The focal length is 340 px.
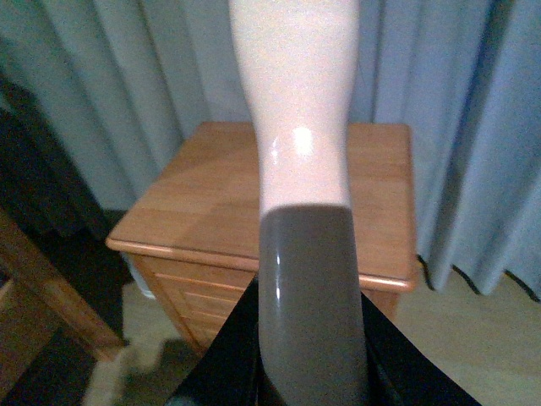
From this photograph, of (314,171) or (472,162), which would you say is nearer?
(314,171)

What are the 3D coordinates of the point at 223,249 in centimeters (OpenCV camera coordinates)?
(-6.7, 6.1, 48.1)

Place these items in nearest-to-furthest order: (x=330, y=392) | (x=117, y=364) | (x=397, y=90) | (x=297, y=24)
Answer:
(x=330, y=392), (x=297, y=24), (x=397, y=90), (x=117, y=364)

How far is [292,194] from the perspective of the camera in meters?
0.082

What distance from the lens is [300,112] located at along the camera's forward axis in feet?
0.290

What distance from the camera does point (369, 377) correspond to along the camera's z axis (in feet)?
0.247

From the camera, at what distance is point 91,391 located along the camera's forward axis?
723 millimetres

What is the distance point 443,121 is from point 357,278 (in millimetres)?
656

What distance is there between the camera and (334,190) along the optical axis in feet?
0.273

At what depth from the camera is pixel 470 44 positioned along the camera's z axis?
53.8cm

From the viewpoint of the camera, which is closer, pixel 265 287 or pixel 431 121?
pixel 265 287

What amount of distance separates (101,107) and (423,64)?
25.82 inches

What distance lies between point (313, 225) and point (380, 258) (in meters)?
0.382

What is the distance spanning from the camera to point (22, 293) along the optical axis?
56.2 centimetres

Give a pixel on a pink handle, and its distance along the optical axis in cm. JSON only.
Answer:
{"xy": [299, 111], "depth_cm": 8.9}

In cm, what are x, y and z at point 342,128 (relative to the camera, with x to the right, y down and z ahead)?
(2.0, -2.2, 9.3)

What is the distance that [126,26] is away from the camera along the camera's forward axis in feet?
2.025
